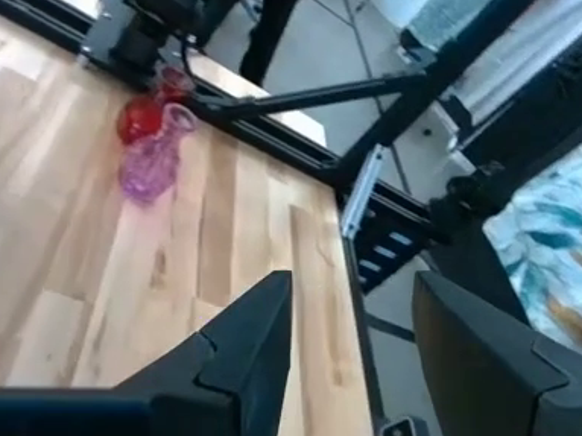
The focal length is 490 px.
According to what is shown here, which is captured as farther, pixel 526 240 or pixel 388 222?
pixel 526 240

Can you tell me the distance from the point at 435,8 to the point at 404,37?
0.409m

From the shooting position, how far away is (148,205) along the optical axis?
0.551 metres

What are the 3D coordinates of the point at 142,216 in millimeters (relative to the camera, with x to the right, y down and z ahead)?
(-159, -2, 537)

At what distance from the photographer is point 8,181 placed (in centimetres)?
46.6

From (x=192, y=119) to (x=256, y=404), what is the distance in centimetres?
47.0

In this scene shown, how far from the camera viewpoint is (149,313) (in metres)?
0.467

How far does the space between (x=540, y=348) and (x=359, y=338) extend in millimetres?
574

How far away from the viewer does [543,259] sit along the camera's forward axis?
2.191 metres

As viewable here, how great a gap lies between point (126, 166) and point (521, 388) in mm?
511

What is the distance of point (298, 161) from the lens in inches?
31.05

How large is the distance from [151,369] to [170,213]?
511 millimetres

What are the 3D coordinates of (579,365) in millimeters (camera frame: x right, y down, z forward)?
(39, 20, 64)

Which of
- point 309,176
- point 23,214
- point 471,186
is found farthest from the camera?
point 471,186

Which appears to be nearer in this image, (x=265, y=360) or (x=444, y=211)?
(x=265, y=360)

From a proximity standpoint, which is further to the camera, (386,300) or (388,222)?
(386,300)

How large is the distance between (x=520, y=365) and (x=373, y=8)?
6.043m

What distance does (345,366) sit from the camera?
57.5cm

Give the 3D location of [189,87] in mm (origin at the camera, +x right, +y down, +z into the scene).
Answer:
(-115, -149, 564)

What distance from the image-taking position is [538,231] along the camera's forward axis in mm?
2253

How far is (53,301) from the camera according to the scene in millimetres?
419

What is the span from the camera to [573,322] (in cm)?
195.4

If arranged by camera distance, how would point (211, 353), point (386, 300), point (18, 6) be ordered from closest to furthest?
point (211, 353) < point (18, 6) < point (386, 300)
